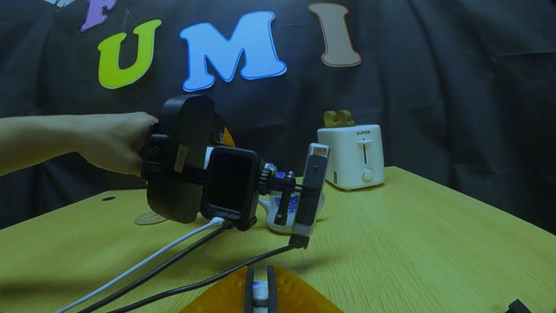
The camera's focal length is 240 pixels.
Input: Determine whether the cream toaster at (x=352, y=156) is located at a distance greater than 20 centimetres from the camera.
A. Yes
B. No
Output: A
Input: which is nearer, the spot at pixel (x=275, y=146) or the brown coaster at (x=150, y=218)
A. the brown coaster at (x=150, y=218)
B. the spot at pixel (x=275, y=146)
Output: A
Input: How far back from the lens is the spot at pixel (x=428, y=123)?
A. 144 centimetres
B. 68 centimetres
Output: B
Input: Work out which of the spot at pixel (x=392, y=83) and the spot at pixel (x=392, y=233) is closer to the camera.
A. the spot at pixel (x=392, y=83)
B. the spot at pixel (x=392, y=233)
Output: B
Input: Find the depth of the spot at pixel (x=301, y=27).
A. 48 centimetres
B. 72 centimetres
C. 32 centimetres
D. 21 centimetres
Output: B
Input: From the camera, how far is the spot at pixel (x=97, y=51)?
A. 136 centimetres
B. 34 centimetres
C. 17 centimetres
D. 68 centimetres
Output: D
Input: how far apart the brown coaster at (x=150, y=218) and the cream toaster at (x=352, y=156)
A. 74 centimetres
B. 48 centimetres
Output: B
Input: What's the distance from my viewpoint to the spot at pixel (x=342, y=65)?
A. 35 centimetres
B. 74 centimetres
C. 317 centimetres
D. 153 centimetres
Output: B
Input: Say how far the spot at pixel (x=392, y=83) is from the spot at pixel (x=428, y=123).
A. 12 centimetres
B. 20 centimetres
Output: B
